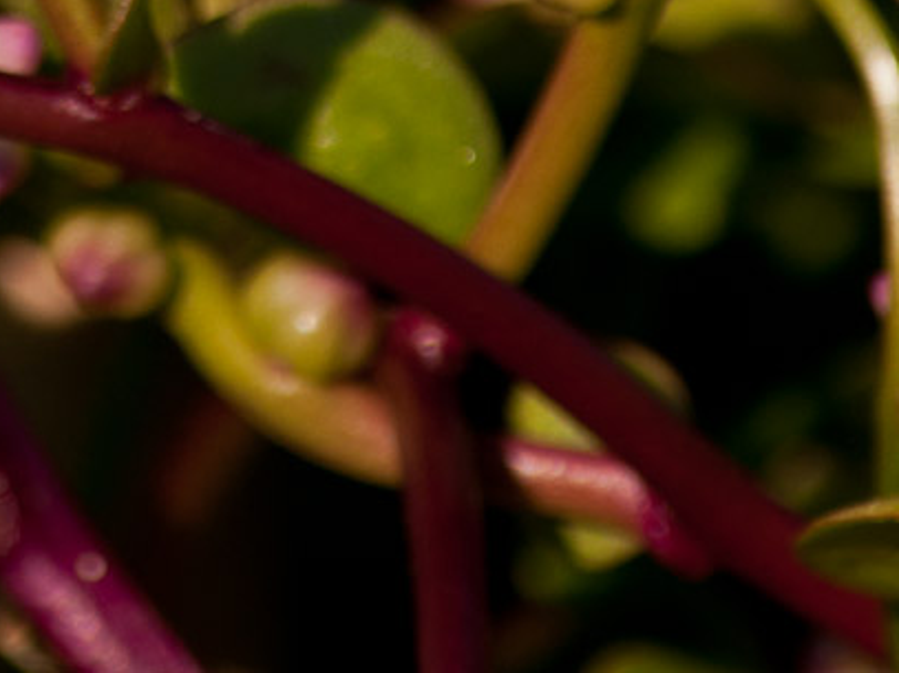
The additional distance from the camera to the spot at (725, 294), beyond the spot at (131, 239), is 5.0 cm.
The additional distance from the camera to the spot at (807, 217), beyond the magenta vine stem near (438, 495), is 5.1 cm.
The estimated depth of the green leaf near (350, 100) from the camera is 19.0 cm.
From where the picture was taken, the spot at (628, 402) is about 17.6 cm away.
